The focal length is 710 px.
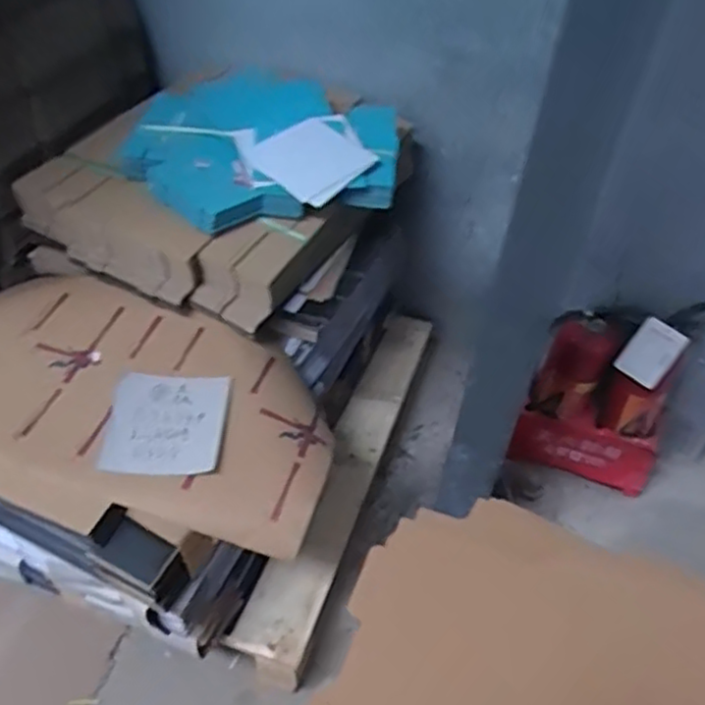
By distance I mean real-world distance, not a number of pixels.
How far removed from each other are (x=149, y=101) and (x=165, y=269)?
455mm

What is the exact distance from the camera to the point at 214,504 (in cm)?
105.8

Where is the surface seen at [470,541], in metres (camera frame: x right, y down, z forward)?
(0.148, 0.236, 0.885)

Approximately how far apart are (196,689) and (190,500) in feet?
1.67

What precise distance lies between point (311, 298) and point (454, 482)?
18.30 inches

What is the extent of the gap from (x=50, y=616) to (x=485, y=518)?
0.99 meters

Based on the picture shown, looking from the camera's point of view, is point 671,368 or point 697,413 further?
point 697,413

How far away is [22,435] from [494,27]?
132.1 centimetres

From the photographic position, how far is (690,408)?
5.673 ft

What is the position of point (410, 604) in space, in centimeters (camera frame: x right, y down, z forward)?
(6.9, 29.7, 83.4)

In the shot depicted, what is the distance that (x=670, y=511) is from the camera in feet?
5.78

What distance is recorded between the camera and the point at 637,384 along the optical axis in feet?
4.99

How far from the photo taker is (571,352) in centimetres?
157.2

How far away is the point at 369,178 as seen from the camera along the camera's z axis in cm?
135.4

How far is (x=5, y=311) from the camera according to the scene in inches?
49.59

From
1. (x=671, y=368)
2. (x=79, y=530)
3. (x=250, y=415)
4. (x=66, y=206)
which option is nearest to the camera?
(x=79, y=530)

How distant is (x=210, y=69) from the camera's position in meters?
1.60

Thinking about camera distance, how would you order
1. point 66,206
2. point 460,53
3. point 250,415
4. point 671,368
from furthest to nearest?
1. point 460,53
2. point 671,368
3. point 66,206
4. point 250,415

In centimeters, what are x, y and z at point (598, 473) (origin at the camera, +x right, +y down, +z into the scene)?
(61.2, 30.2, 176.0)

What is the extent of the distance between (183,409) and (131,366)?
0.14 meters

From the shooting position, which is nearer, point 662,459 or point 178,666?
point 178,666

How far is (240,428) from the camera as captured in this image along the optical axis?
1.14 meters

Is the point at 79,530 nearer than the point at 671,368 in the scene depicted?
Yes
